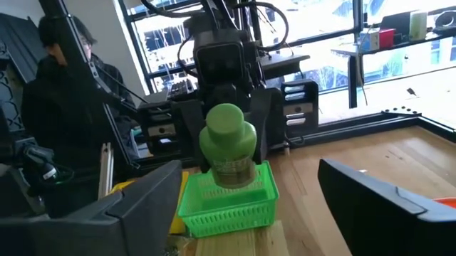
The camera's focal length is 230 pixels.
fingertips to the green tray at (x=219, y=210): 24.1 centimeters
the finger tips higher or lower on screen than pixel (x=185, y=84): lower
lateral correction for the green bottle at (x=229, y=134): left
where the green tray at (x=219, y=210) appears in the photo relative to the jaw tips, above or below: below
